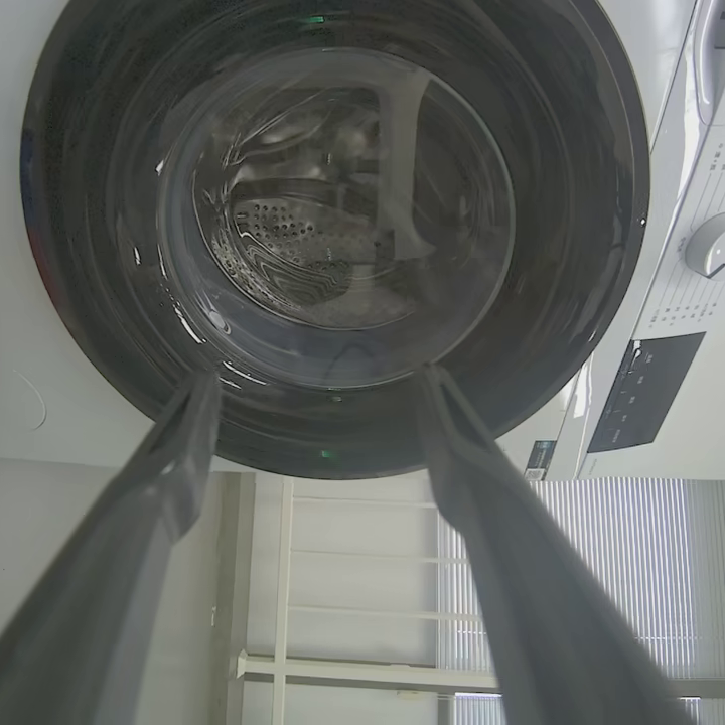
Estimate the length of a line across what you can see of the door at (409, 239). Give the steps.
Real size ≈ 49.0 cm
Edge pixels: (30, 239), (641, 239)
Apparent size = 641 - 30 = 611 px
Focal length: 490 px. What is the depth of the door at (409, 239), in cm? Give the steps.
Depth = focal length * real size / apparent size = 490 * 49.0 / 611 = 39.3 cm
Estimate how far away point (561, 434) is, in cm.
54.6
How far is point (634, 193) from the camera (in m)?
0.364
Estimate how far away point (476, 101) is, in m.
0.368
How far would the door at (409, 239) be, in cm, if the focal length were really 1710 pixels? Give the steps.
Depth = focal length * real size / apparent size = 1710 * 49.0 / 611 = 137.1 cm
